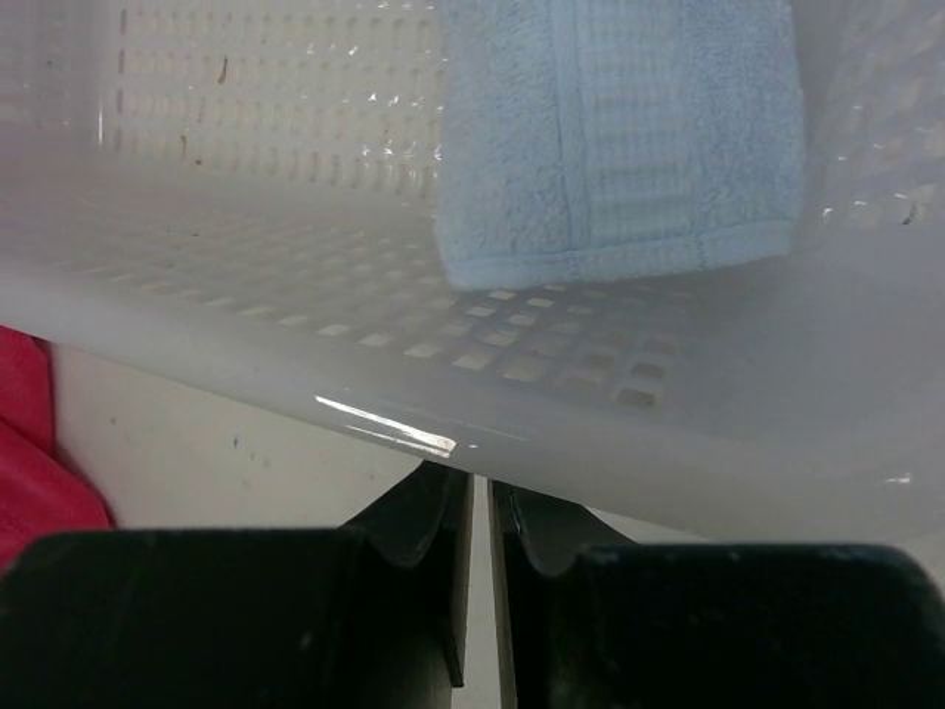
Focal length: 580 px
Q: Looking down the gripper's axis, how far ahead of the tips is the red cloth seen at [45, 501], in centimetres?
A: 4.4
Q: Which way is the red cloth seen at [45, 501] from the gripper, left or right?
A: left
